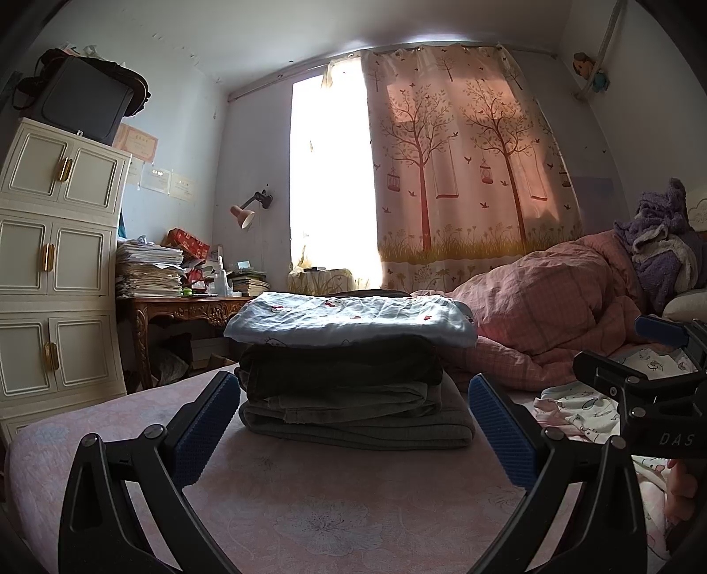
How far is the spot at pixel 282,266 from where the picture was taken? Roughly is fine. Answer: About 160 cm.
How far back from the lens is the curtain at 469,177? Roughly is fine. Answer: About 123 cm.
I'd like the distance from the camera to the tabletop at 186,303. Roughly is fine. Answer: About 99 cm.
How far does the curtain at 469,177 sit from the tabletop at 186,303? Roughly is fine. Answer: About 149 cm.
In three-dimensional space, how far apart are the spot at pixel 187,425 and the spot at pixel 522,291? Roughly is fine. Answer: About 51 cm.
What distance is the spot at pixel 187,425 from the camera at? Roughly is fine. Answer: About 7 cm.
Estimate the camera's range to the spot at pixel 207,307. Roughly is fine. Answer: About 110 cm.
